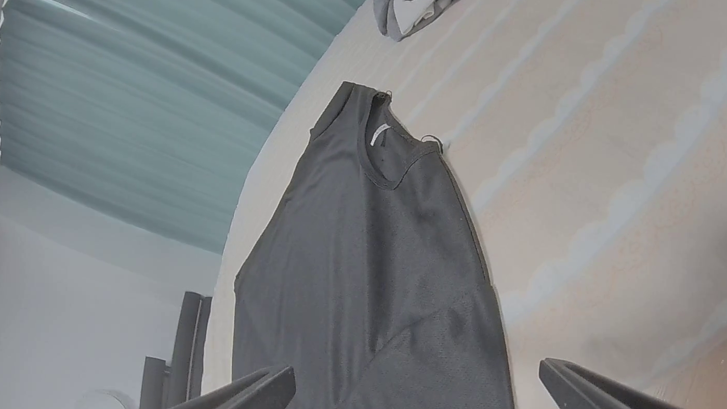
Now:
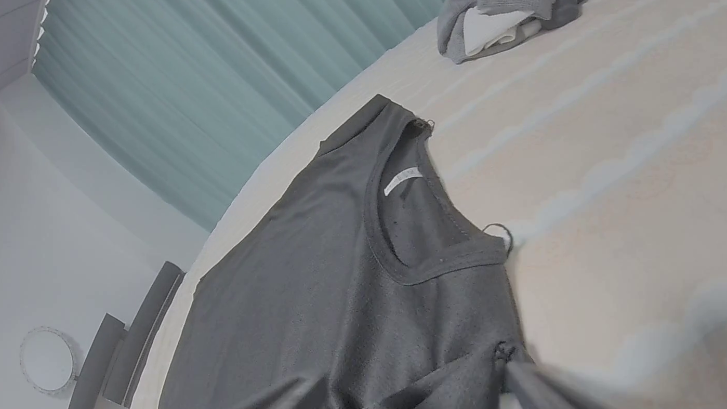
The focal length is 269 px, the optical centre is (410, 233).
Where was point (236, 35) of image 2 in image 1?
[189, 63]
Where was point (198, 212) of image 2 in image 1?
[202, 238]
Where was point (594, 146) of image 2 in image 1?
[481, 79]
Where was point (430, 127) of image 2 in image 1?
[389, 96]
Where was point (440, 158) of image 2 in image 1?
[400, 114]
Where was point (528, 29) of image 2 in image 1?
[442, 3]
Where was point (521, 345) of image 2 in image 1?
[454, 183]
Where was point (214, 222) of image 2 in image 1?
[221, 240]
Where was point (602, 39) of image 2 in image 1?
[490, 1]
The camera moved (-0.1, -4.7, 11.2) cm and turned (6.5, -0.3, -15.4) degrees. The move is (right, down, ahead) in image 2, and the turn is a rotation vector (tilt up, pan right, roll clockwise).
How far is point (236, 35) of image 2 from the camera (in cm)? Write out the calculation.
Same point in image 1: (189, 63)
Lens distortion: too large to triangulate
Estimated depth ~ 114.8 cm
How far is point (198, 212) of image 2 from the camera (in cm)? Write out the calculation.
Same point in image 1: (202, 238)
Lens distortion: too large to triangulate
Estimated depth ~ 203.5 cm
